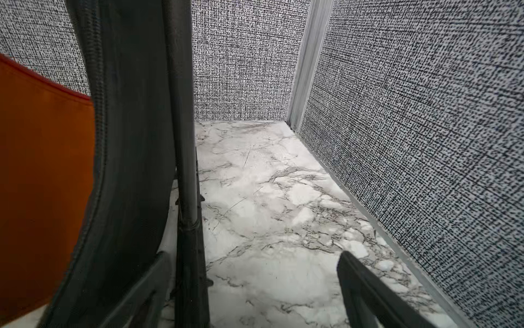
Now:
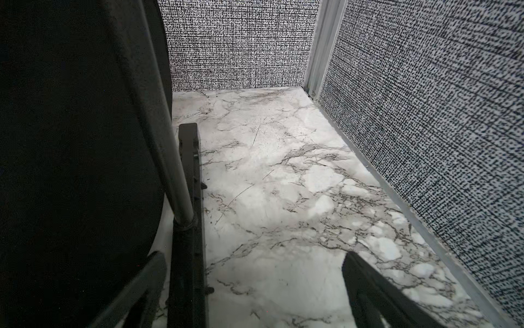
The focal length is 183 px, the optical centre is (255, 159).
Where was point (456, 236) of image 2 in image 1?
[413, 242]
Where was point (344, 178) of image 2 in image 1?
[321, 194]
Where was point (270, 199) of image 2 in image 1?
[260, 210]
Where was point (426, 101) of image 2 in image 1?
[379, 133]
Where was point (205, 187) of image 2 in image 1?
[203, 199]
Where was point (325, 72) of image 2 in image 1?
[304, 109]
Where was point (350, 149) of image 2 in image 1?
[325, 172]
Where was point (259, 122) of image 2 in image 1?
[249, 147]
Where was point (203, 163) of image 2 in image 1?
[201, 180]
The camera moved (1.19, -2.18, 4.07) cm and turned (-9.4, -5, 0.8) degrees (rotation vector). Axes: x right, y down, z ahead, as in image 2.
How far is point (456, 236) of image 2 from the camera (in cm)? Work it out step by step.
In image 1: (413, 242)
Lens distortion: small, but non-square pixels can throw off triangulation
Estimated depth ≈ 23.0 cm
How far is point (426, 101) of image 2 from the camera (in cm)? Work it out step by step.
In image 1: (379, 133)
Lens distortion: small
Without the rotation = (379, 133) rotated by (9.4, 5, -0.8) degrees = (409, 96)
Shift in x = 409 − 426 = -17 px
Pixels from centre = 409 − 255 = 154 px
Depth = (focal length × move right − pixels from centre × move ahead) ÷ shift = (183 × 1.19 − 154 × 4.07) ÷ (-17) = (217.77 − 626.78) ÷ (-17) = -409.01 ÷ (-17) = 24.1 cm
